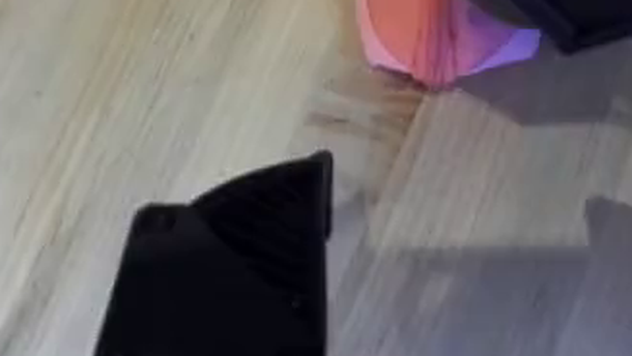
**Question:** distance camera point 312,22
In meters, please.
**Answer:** 0.335

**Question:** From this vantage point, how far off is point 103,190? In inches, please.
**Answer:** 13.4

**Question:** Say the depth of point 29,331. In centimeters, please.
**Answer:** 33.4

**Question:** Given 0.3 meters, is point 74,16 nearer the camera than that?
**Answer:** no

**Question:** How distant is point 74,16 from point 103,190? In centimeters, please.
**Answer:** 9.4

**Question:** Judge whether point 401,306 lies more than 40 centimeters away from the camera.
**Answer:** no

